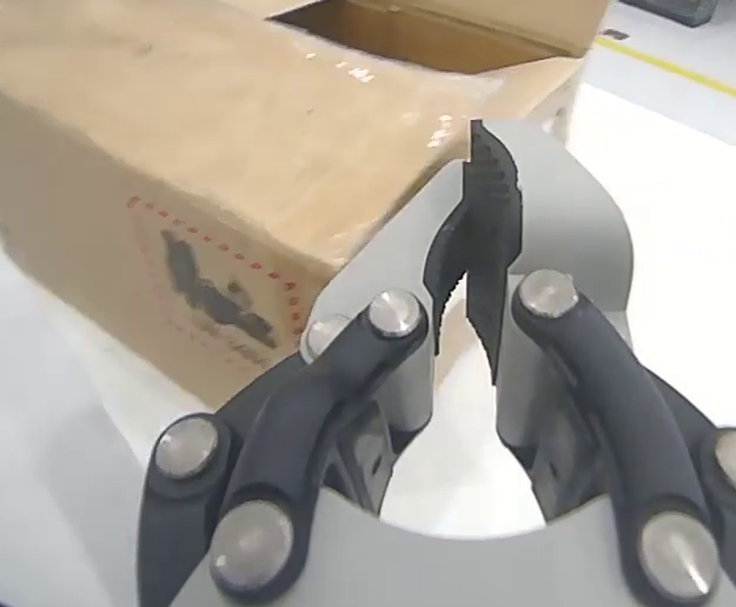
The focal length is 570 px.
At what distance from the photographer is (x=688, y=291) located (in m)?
0.40

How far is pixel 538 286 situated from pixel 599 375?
1.6 centimetres

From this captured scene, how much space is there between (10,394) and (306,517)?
1287 mm

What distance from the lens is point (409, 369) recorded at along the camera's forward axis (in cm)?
8.8

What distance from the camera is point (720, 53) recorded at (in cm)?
217.1

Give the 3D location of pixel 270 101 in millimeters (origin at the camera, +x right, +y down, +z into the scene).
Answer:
(-45, -85, 242)

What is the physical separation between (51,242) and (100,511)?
2.741 feet

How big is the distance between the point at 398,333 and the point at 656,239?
0.42 meters

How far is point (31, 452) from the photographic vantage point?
1.11 meters

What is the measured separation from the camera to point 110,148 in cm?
23.4

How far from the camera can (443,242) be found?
103 millimetres

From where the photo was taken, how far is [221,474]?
0.256 ft

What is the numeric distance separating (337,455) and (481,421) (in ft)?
0.90

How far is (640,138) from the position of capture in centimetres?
53.9

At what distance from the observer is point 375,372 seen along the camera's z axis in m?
0.08

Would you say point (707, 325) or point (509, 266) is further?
point (707, 325)

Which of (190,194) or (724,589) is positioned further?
(190,194)

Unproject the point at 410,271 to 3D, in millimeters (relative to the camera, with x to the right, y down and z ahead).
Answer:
(6, -5, 98)

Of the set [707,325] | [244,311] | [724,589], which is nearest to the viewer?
[724,589]

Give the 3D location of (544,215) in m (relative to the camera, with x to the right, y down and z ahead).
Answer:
(0.028, -0.014, 0.093)

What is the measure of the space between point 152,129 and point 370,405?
0.20 metres

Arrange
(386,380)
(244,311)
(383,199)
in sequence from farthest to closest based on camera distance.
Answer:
(244,311)
(383,199)
(386,380)

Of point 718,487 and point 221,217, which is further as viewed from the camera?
point 221,217
